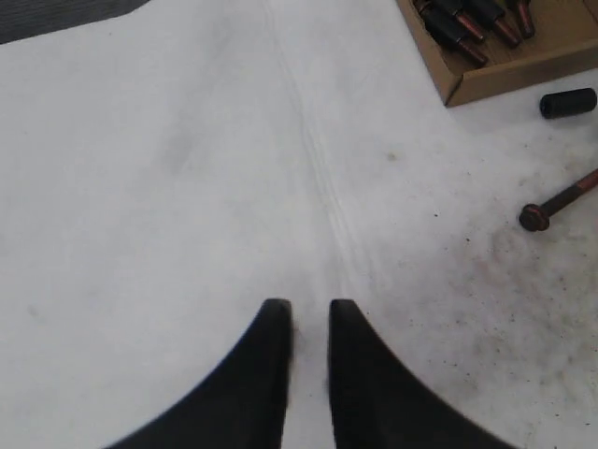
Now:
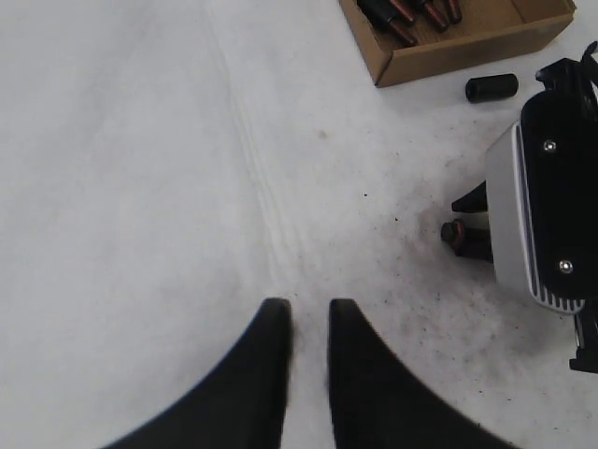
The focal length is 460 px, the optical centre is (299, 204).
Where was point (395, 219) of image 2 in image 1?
[467, 239]
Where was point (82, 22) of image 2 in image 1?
[171, 60]
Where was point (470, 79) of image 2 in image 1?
[544, 96]
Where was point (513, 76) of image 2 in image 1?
[591, 90]
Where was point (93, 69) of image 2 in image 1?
[182, 103]
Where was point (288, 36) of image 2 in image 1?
[357, 62]
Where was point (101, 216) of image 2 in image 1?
[191, 237]
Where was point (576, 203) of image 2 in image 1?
out of view
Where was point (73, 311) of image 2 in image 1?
[168, 323]
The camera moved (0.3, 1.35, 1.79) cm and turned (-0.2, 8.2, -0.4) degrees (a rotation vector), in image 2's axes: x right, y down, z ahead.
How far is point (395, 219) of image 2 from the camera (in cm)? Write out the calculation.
Match in image 1: (467, 239)
Lens distortion: small
Without the rotation = (467, 239) rotated by (0.2, -8.2, 0.4) degrees = (395, 237)
Disparity in y = 237 - 219 = 18 px
Pixels from centre = 237 - 204 = 33 px
Depth = (focal length · move down - pixels from centre · move ahead) / disparity = (460 · 1.35 - 33 · 1.79) / 18 = (621 - 59.07) / 18 = 561.93 / 18 = 31.2 cm
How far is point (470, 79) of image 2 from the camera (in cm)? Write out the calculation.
Match in image 1: (544, 96)
Lens distortion: small
Without the rotation = (544, 96) rotated by (0.2, -8.2, 0.4) degrees = (466, 102)
Disparity in y = 102 - 79 = 23 px
Pixels from centre = 102 - 204 = -102 px
Depth = (focal length · move down - pixels from centre · move ahead) / disparity = (460 · 1.35 - (-102) · 1.79) / 23 = (621 - (-182.58)) / 23 = 803.58 / 23 = 34.9 cm
